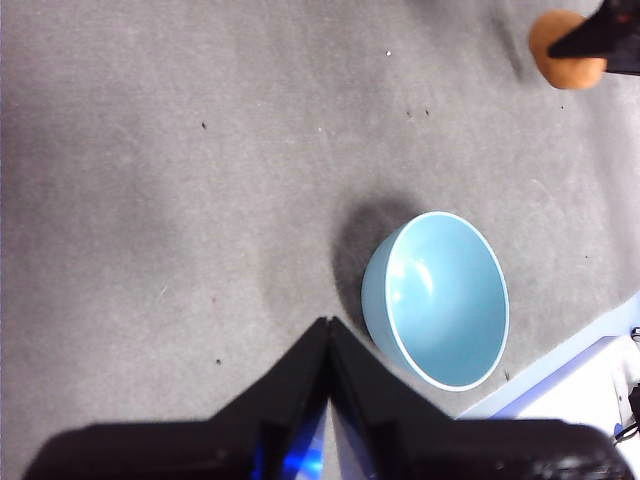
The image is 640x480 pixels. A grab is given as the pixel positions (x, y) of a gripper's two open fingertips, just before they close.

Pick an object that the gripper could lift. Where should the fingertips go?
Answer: [[334, 255], [397, 275]]

